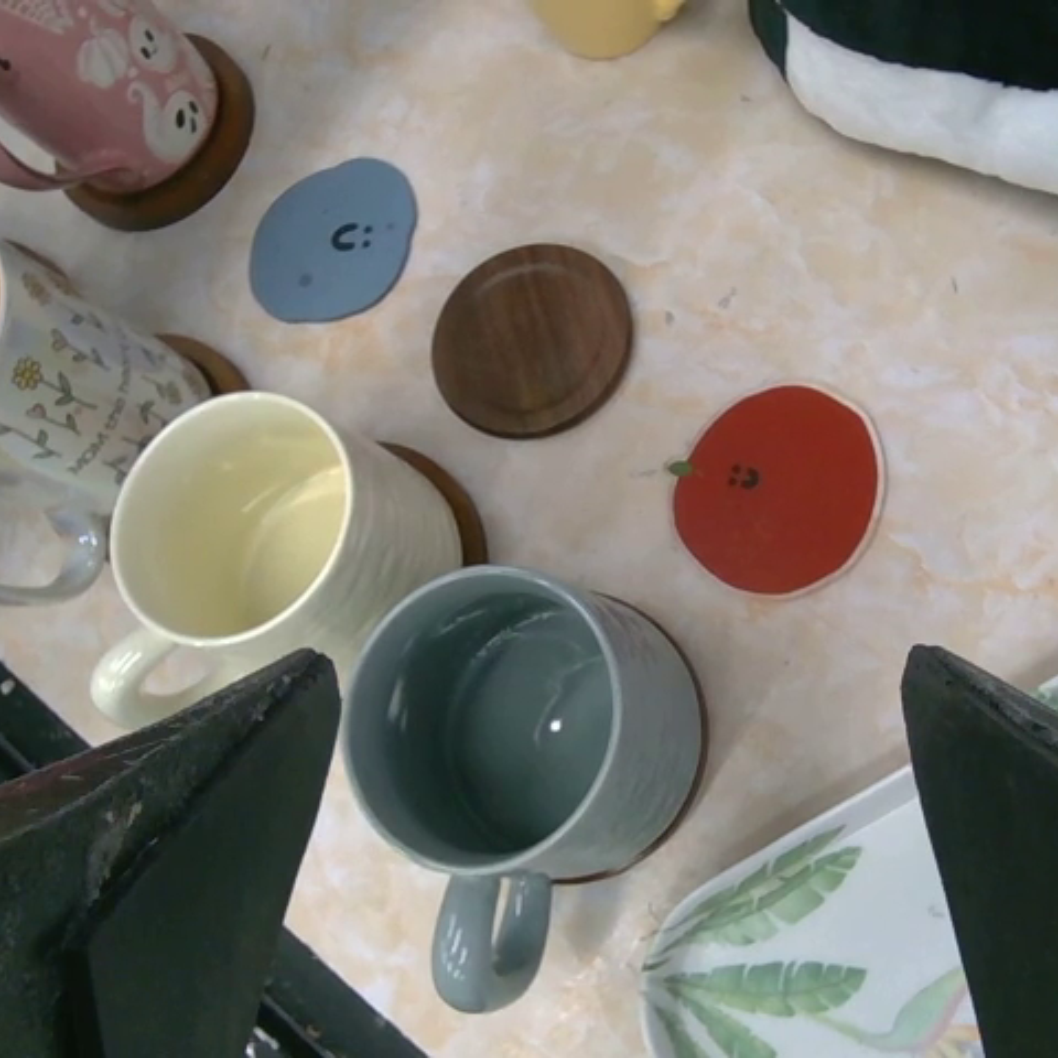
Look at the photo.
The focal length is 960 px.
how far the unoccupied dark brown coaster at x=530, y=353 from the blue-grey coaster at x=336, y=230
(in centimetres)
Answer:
12.6 cm.
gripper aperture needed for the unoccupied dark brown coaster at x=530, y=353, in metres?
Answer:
0.088 m.
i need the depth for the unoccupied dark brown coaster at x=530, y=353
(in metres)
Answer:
0.407 m.
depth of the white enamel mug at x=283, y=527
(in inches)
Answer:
15.6 in.
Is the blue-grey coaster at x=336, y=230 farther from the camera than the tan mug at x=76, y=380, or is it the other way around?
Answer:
The blue-grey coaster.
